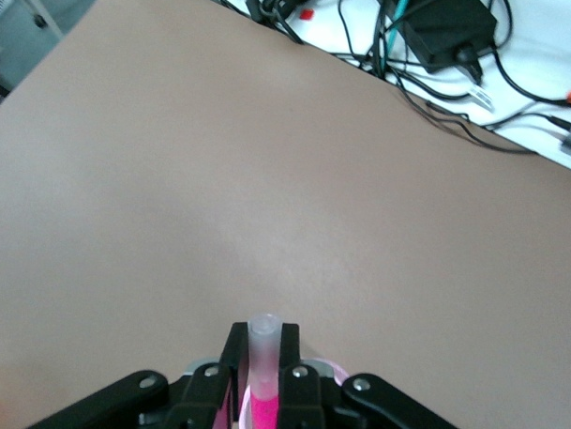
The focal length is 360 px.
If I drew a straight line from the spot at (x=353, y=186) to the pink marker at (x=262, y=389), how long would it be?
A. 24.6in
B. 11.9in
B
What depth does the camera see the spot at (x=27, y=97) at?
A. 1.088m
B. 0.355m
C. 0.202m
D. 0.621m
D
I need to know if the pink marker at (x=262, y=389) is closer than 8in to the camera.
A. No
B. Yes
B
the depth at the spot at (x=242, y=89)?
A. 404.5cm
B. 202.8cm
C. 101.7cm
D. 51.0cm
D
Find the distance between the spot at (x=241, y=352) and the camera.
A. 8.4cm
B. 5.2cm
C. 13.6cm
C
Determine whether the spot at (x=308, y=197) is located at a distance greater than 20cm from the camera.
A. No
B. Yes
B
